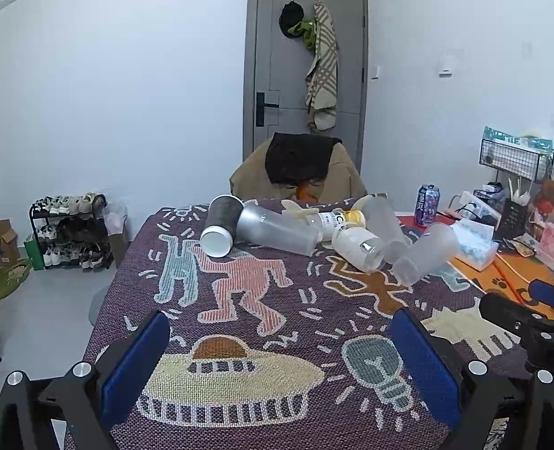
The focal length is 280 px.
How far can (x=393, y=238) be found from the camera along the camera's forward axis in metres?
0.519

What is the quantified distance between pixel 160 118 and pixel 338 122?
125.5cm

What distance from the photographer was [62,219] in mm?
1579

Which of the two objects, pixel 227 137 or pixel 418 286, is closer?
pixel 418 286

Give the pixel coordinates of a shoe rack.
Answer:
(70, 233)

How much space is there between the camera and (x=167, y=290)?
428mm

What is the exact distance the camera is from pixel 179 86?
5.252 feet

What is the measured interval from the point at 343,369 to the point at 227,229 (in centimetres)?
33.5

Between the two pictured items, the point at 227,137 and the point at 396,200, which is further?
the point at 227,137

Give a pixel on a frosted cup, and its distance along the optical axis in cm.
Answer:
(277,234), 54.7 cm

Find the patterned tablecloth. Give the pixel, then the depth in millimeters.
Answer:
(262,441), 209 millimeters

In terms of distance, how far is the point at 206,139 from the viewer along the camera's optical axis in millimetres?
1789

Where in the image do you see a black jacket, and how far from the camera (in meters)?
(300, 165), 1.183 meters

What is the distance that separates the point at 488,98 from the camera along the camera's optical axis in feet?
2.736

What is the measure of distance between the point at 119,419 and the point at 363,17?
235.6 cm

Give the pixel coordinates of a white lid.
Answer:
(217, 242)

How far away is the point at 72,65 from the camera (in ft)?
4.299

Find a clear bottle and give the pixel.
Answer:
[356,245]

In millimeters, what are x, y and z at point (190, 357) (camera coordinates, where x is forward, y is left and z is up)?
(305, 107, -163)

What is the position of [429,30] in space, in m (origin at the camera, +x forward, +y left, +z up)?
(1.061, -0.819, 1.069)

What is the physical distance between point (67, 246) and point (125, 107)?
109.6cm

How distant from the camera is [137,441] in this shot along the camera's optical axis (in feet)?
0.608

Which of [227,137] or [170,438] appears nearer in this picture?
[170,438]
